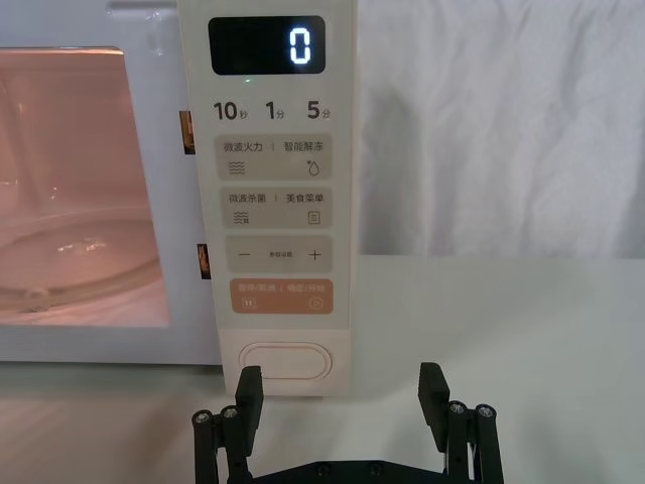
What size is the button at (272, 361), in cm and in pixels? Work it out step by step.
True span ≈ 5.7 cm
Edge pixels: (239, 361), (331, 361)
Span in the image = 331 - 239 = 92 px
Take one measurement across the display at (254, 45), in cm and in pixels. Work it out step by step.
True span ≈ 5.2 cm
Edge pixels: (211, 46), (325, 44)
Span in the image = √((325 - 211)² + (46 - 44)²) = 114 px
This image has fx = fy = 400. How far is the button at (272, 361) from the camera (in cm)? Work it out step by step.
Depth = focal length × true span / span in the image = 400 × 5.7 / 92 = 24.8 cm
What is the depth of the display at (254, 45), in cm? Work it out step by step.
Depth = focal length × true span / span in the image = 400 × 5.2 / 114 = 18.2 cm
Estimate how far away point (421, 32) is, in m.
0.480
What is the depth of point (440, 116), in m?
0.512
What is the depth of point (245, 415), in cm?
15.2
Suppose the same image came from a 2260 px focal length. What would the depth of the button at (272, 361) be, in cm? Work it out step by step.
Depth = focal length × true span / span in the image = 2260 × 5.7 / 92 = 140.0 cm
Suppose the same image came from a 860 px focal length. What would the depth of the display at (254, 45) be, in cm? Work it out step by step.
Depth = focal length × true span / span in the image = 860 × 5.2 / 114 = 39.2 cm
